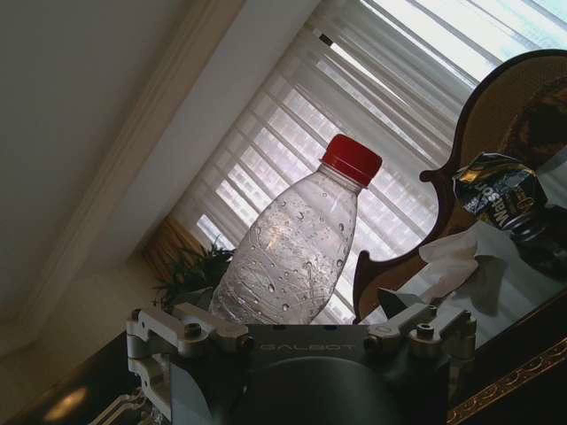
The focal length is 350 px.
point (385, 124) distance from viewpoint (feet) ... 8.1
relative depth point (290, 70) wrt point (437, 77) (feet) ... 1.3
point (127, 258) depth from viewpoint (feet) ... 10.2
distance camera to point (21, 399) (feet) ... 8.5
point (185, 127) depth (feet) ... 7.5
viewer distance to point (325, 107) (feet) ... 8.6
